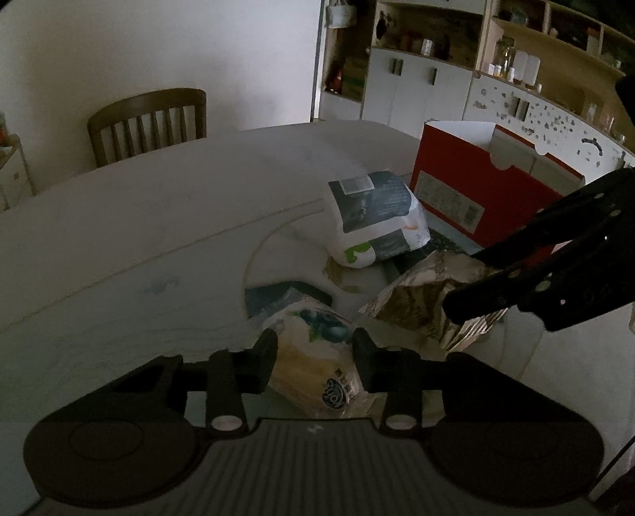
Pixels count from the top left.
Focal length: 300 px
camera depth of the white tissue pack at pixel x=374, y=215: 0.262 meters
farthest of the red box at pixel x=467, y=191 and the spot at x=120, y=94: The spot at x=120, y=94
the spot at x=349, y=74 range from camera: 2.424 meters
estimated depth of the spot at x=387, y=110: 2.269 meters
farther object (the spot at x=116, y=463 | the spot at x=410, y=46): The spot at x=410, y=46
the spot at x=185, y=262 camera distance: 0.255 meters
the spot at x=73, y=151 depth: 0.748 meters
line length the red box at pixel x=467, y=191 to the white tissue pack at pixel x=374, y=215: 0.138 meters
